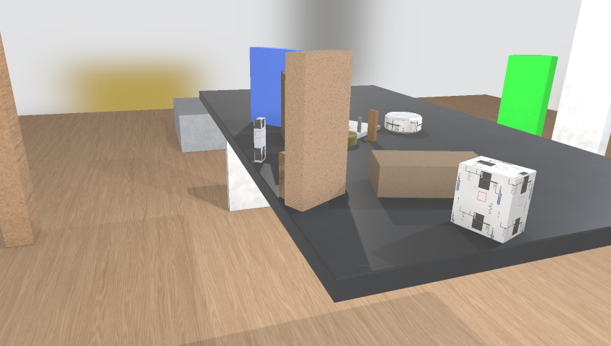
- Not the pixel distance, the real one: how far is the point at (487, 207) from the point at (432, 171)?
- approximately 0.118m
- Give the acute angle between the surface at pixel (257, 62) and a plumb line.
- approximately 0°
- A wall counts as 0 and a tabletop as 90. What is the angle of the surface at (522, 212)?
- approximately 0°
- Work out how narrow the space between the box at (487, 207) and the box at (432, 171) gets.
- approximately 0.047m
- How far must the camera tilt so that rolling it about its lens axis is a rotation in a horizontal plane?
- approximately 70°
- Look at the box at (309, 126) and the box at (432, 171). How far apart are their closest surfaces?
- approximately 0.046m
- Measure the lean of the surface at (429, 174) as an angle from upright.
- approximately 0°
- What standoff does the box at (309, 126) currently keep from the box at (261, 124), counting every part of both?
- approximately 0.158m
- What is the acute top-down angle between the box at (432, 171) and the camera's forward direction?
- approximately 88°
